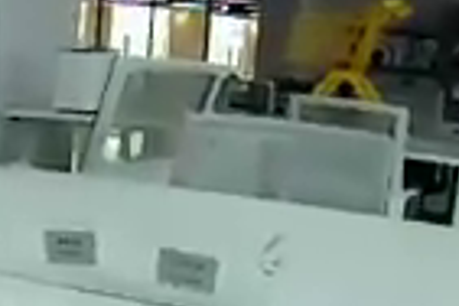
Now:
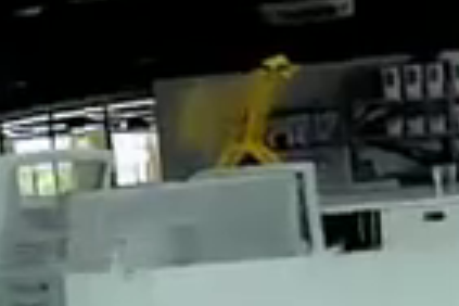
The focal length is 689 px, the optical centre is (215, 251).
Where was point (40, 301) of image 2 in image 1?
[194, 278]
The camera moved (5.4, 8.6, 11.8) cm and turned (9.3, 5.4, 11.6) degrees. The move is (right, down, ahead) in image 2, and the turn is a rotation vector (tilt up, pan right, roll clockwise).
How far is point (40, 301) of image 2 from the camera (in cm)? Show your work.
In image 1: (194, 278)
Lens distortion: too large to triangulate
Depth by eye: about 41.7 cm
